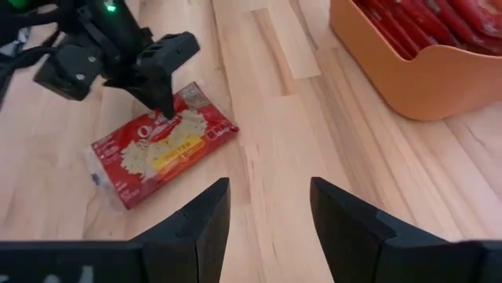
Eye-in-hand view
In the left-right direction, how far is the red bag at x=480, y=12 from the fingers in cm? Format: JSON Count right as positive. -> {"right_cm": 23.3}
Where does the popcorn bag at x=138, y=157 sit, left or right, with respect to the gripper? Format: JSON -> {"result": "left"}
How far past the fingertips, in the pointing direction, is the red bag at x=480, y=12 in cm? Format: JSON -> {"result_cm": 20.2}
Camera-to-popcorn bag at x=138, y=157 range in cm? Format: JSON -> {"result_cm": 29.9}
